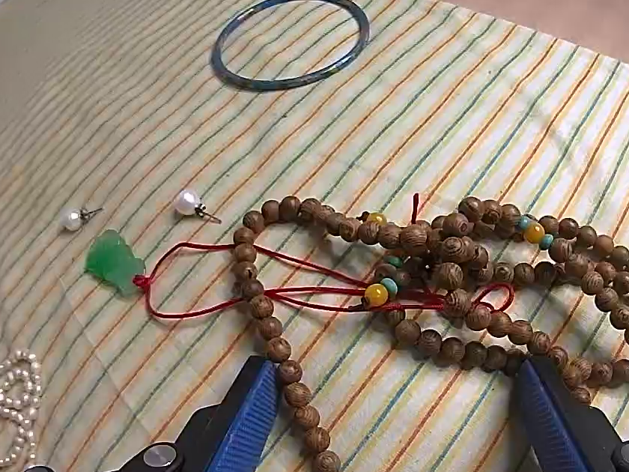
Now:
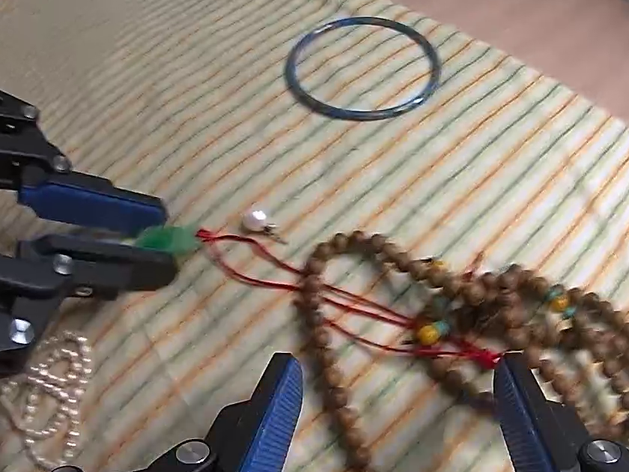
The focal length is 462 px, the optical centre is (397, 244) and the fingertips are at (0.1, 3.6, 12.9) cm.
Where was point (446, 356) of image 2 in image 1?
[407, 310]
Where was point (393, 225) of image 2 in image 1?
[329, 183]
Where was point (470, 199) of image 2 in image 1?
[411, 143]
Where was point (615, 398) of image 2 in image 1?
[619, 333]
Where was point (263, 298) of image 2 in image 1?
[199, 282]
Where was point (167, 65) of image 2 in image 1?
[99, 79]
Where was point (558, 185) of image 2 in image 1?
[508, 113]
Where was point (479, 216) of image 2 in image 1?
[423, 158]
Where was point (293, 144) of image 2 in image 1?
[222, 125]
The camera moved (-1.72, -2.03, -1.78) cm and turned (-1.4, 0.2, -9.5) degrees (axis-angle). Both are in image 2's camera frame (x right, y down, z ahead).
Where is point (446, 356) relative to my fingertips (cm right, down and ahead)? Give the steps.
Same point in image 1: (407, 310)
Lens distortion: small
Corrected for the turn = (407, 310) rotated by (1.4, -0.2, 9.5) degrees = (395, 299)
Disparity in y = 299 - 356 = -57 px
Pixels from centre = 299 - 244 = 55 px
Depth = (focal length * move down - pixels from centre * move ahead) / disparity = (462 * (-2.03) - 55 * (-1.78)) / (-57) = (-937.86 - (-97.9)) / (-57) = -839.96 / (-57) = 14.7 cm
Right of the camera = (x - centre x) * depth / focal length = (446 - 397) * 14.7 / 462 = 1.6 cm
Down from the camera = (y - centre y) * depth / focal length = (356 - 244) * 14.7 / 462 = 3.6 cm
Offset = (right, down, depth) - fingertips = (1.6, 3.6, 14.7) - (0.1, 3.6, 12.9) = (1.5, 0.0, 1.8) cm
If I closed now, would that point be between the fingertips? no
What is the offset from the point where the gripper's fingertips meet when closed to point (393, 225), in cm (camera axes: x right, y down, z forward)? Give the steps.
Same point in image 1: (329, 183)
Lens distortion: small
Corrected for the turn = (329, 183) rotated by (1.4, -0.2, 9.5) degrees = (339, 161)
Disparity in y = 161 - 225 = -64 px
Pixels from centre = 161 - 244 = -83 px
Depth = (focal length * move down - pixels from centre * move ahead) / disparity = (462 * (-2.03) - (-83) * (-1.78)) / (-64) = (-937.86 - 147.74) / (-64) = -1085.6 / (-64) = 17.0 cm
Right of the camera = (x - centre x) * depth / focal length = (393 - 397) * 17.0 / 462 = -0.1 cm
Down from the camera = (y - centre y) * depth / focal length = (225 - 244) * 17.0 / 462 = -0.7 cm
Offset = (right, down, depth) - fingertips = (-0.1, -0.7, 17.0) - (0.1, 3.6, 12.9) = (-0.2, -4.3, 4.1) cm
If I closed now, would that point be between the fingertips? no
